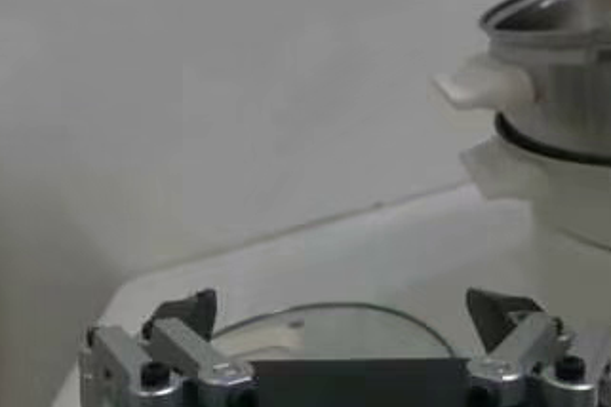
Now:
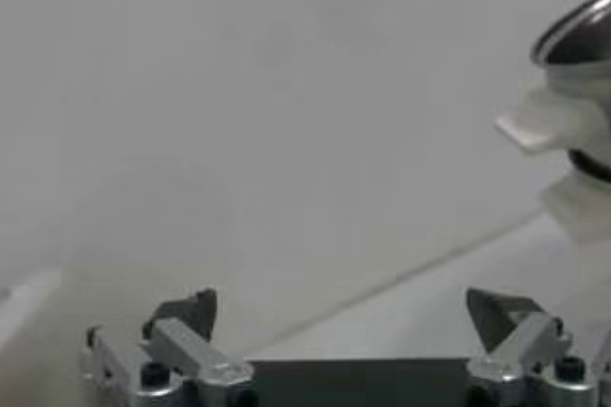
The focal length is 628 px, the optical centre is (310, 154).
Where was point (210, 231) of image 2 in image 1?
[142, 141]
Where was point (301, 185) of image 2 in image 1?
[240, 113]
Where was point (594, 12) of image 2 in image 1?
out of view
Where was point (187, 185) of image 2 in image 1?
[127, 92]
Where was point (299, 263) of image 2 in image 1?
[225, 189]
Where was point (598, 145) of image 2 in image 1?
[520, 112]
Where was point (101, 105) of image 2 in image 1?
out of view
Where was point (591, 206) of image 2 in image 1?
[504, 168]
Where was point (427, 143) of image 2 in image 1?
[369, 96]
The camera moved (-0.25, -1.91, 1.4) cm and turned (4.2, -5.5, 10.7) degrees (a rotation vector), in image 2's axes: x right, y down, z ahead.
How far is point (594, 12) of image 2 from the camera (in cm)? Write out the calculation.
Same point in image 1: out of view, so can't triangulate
Depth by eye ~ 45.9 cm
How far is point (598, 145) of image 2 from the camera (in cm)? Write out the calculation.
Same point in image 1: (520, 112)
Lens distortion: small
Corrected for the turn = (520, 112) rotated by (-4.2, 5.5, -10.7) degrees = (580, 112)
Shift in y = 112 - 145 = -33 px
Pixels from centre = 112 - 154 = -42 px
Depth = (focal length * move down - pixels from centre * move ahead) / shift = (628 * (-1.91) - (-42) * 1.4) / (-33) = (-1199.48 - (-58.8)) / (-33) = -1140.68 / (-33) = 34.6 cm
